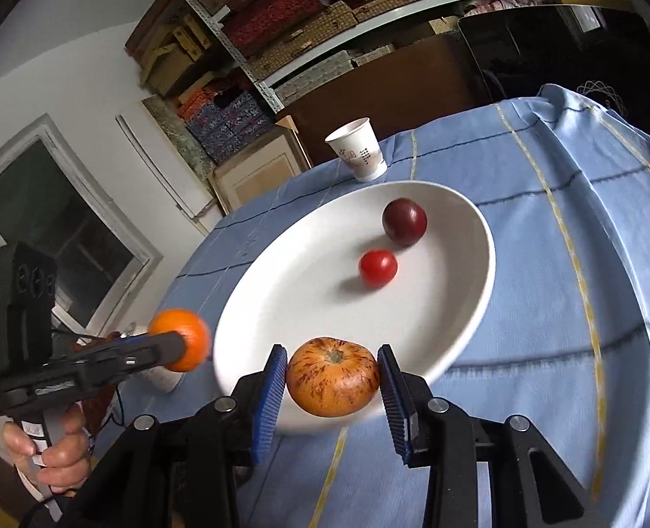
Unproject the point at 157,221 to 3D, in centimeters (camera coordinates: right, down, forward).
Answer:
(-91.4, -24.3, 132.6)

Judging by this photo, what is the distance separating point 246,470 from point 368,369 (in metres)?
0.138

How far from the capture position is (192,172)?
1506 mm

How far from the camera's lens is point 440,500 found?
0.128ft

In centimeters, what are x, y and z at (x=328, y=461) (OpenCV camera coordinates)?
(0.1, 12.6, 14.7)

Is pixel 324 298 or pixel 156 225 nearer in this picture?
pixel 324 298

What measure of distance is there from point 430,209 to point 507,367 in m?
0.158

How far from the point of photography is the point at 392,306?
20.7 centimetres

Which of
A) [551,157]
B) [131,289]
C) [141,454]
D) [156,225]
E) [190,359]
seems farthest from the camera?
[156,225]

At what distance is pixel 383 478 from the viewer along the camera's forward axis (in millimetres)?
123

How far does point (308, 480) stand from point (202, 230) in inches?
63.67

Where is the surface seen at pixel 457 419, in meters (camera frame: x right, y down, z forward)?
(0.038, 0.044, 0.065)

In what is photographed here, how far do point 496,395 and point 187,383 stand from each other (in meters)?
0.327

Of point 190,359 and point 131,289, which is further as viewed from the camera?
point 131,289

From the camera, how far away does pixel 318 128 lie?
120.3cm

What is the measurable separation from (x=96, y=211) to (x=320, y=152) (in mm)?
1213

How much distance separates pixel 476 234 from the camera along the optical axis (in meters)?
0.177

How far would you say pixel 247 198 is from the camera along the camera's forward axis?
1.506 meters

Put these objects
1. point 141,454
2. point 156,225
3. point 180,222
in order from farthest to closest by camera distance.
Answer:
point 180,222
point 156,225
point 141,454

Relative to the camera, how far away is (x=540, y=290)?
147mm

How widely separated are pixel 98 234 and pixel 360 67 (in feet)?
4.865

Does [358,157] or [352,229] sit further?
[358,157]

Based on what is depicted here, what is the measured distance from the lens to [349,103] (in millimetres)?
1078
